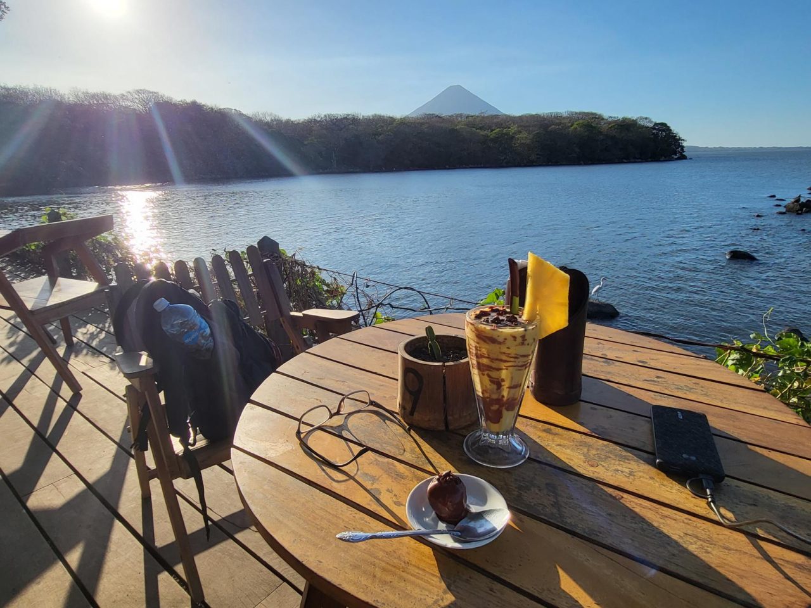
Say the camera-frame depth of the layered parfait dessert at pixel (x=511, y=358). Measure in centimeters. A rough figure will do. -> Roughly 54cm
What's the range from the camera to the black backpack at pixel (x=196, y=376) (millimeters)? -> Roughly 892mm
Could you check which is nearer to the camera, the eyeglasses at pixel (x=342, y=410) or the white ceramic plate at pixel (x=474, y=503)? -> The white ceramic plate
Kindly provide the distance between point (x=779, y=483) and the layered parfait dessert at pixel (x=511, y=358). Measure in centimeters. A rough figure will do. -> Roughly 33cm
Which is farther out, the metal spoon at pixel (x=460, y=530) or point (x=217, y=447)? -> Point (x=217, y=447)
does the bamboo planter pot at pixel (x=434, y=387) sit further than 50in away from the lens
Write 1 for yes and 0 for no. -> 0
